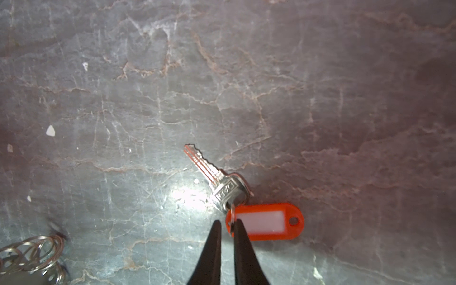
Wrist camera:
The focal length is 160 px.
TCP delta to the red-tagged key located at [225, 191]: 0.2 centimetres to the right, 1.0 centimetres up, 1.9 centimetres forward
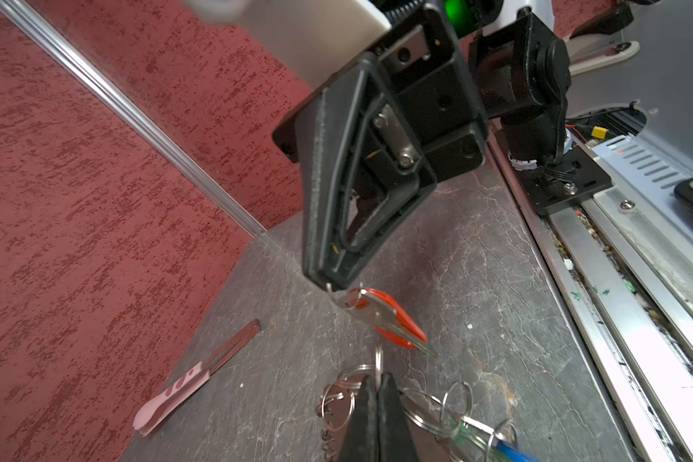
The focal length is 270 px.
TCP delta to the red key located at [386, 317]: 0.5 centimetres to the right, 1.3 centimetres up, 2.0 centimetres forward
